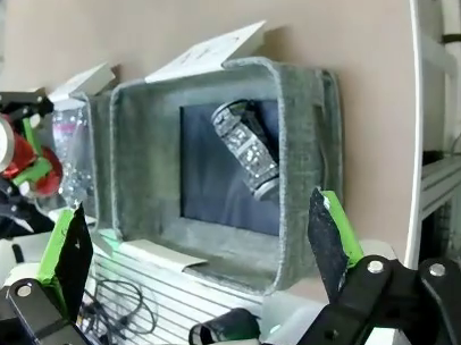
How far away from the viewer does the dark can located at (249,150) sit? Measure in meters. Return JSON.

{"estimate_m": 0.450}

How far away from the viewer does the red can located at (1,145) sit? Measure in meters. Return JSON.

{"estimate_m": 0.343}

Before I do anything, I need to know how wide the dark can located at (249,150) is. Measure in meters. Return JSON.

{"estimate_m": 0.041}

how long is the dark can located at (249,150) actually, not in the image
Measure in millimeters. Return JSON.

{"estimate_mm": 116}

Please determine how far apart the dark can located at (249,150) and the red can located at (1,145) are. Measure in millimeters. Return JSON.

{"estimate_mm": 257}

